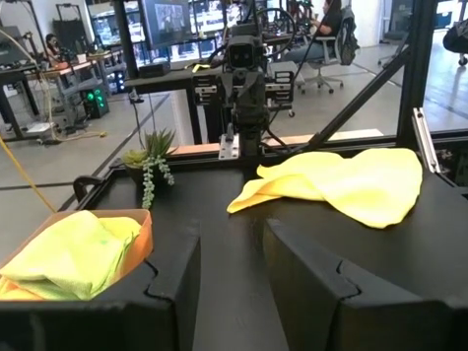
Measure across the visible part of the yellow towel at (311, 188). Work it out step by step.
Real size ≈ 31.3 cm
Endpoints: (244, 188), (419, 188)
Apparent size = 419 - 244 = 175 px
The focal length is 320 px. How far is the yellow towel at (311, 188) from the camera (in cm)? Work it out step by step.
Depth = focal length × real size / apparent size = 320 × 31.3 / 175 = 57.2 cm
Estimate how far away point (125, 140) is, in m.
3.744
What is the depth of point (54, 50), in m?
4.349
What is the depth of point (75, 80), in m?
4.537
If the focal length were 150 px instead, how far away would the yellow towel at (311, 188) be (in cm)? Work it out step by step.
Depth = focal length × real size / apparent size = 150 × 31.3 / 175 = 26.8 cm
